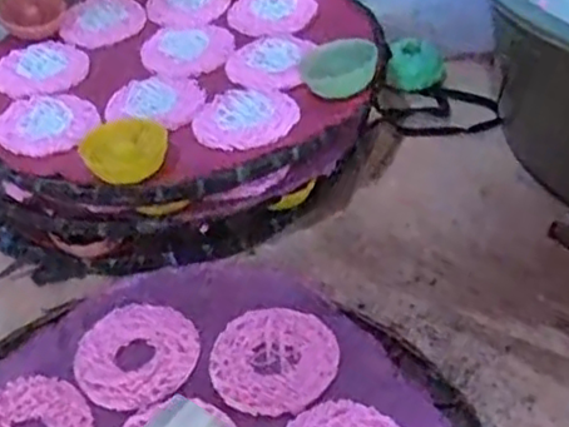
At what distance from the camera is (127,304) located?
56.4cm

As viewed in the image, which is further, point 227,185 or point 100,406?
point 227,185

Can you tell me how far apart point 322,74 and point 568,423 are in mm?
304

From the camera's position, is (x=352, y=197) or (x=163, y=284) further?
(x=352, y=197)

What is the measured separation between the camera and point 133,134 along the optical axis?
0.589m

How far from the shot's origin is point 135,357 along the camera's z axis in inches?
20.88

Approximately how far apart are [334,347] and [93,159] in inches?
8.40

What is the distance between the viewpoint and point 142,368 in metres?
0.524

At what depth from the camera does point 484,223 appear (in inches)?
24.51

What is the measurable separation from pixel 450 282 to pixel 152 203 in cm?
22.1

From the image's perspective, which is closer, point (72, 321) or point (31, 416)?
point (31, 416)

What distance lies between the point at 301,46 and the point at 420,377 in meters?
0.307

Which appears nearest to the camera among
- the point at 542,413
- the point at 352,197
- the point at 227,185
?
the point at 542,413

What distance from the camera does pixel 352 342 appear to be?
52.4 cm

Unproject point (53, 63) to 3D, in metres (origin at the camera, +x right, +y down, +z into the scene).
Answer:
(-0.203, -0.132, 0.699)

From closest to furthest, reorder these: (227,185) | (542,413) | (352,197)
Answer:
(542,413), (227,185), (352,197)

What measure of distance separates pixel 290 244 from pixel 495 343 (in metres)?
0.166

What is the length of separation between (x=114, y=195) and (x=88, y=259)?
0.065 metres

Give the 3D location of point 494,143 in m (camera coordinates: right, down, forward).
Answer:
(0.181, -0.060, 0.689)

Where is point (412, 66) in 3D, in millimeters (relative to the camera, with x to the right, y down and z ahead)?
(121, -138, 750)

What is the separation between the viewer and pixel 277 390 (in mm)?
504

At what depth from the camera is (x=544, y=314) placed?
0.553 metres

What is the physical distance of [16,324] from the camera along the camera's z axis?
0.575 metres
